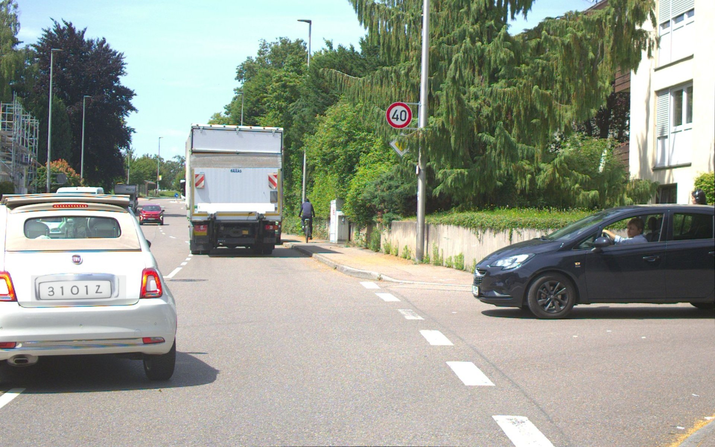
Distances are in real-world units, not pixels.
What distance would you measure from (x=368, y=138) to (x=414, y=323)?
82.8 feet

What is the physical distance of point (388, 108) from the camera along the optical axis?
110ft

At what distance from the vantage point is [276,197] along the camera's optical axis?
35.4 meters

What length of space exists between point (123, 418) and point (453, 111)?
24.1 metres

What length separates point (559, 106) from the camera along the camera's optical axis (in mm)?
29440

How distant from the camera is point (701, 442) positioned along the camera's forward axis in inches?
324

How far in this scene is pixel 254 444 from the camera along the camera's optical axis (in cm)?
800

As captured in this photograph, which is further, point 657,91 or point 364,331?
point 657,91

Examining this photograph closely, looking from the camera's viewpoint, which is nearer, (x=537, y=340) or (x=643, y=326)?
(x=537, y=340)

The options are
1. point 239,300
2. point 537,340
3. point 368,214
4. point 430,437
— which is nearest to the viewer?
point 430,437

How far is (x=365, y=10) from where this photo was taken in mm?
34666

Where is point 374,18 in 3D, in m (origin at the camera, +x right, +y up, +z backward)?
(0.52, 5.37, -34.50)

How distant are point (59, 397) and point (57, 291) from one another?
81 cm

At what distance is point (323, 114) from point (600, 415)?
145 ft

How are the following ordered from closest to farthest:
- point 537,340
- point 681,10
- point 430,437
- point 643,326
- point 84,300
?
point 430,437 < point 84,300 < point 537,340 < point 643,326 < point 681,10

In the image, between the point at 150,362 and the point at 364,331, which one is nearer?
the point at 150,362

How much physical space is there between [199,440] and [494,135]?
66.5ft

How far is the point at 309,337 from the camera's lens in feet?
46.0

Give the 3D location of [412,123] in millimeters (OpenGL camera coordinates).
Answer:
(1263, 2105, -28389)

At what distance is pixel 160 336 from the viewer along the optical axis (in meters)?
9.93

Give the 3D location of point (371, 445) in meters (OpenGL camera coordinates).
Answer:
(0.10, -1.40, -7.92)

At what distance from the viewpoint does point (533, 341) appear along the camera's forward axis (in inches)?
555

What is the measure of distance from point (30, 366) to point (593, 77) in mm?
21719
